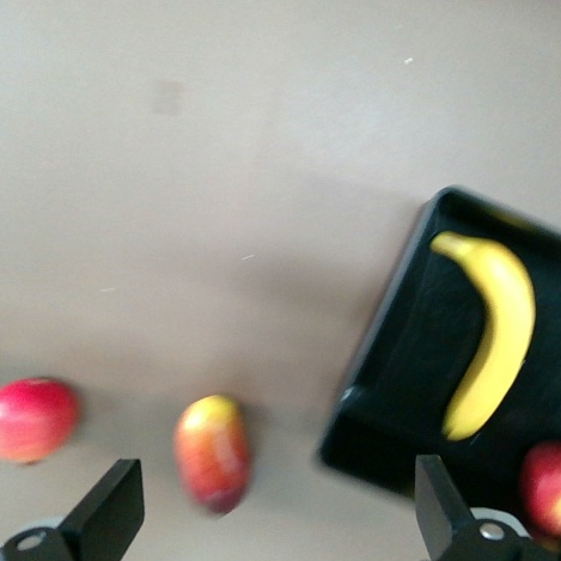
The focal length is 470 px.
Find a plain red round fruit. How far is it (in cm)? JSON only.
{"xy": [26, 418], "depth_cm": 41.8}
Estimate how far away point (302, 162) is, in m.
0.422
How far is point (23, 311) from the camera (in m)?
0.471
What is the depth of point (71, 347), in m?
0.474
